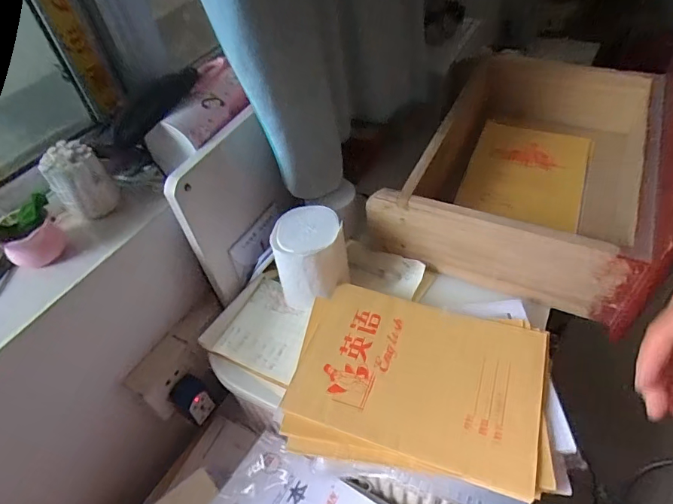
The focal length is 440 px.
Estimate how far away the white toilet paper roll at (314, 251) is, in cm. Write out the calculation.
Endpoints: (307, 205), (307, 310)
True size ≈ 14.0 cm
Apparent size = 310 − 205 = 105 px
Distance from the camera = focal length × true size / apparent size = 440 × 14.0 / 105 = 58.7 cm
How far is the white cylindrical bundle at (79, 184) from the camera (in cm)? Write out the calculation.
Endpoints: (54, 145), (105, 215)
True size ≈ 10.2 cm
Apparent size = √((105 − 54)² + (215 − 145)²) = 87 px
Distance from the camera = focal length × true size / apparent size = 440 × 10.2 / 87 = 51.6 cm
